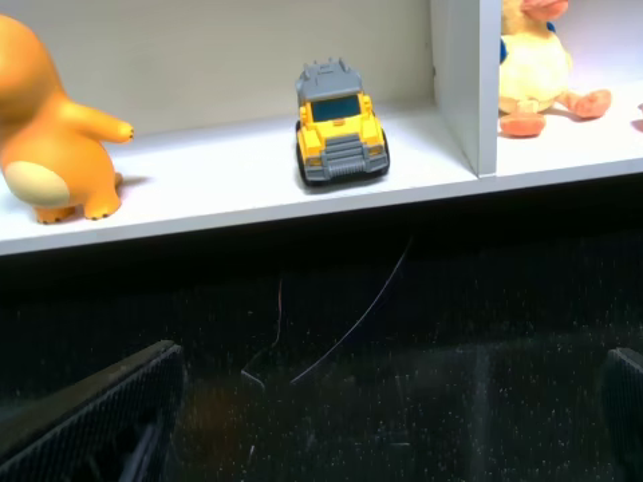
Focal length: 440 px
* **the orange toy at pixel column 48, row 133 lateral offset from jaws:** Left: 8.7in.
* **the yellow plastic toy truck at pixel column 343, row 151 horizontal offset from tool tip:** Left: 1.1in.
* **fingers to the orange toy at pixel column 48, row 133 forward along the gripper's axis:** 7.9in.
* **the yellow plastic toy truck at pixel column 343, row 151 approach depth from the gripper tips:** 8.2in.
